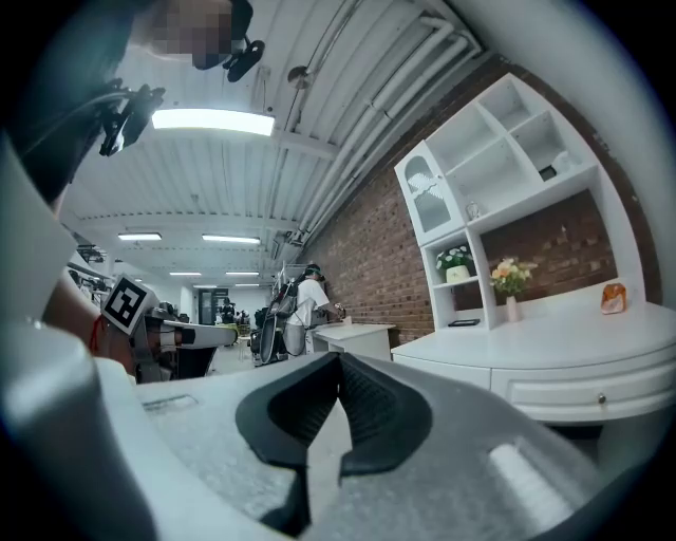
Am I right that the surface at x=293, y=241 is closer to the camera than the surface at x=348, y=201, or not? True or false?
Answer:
false
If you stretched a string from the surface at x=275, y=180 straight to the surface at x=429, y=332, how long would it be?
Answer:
roughly 2.8 m
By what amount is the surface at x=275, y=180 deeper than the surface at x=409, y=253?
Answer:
Estimated 0.8 m.
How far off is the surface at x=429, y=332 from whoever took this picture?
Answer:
1.1 m from the camera.
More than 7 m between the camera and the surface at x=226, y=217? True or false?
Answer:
false
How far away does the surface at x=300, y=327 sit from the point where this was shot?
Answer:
Its depth is about 1.4 m.
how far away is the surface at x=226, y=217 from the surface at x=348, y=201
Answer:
approx 2.4 m
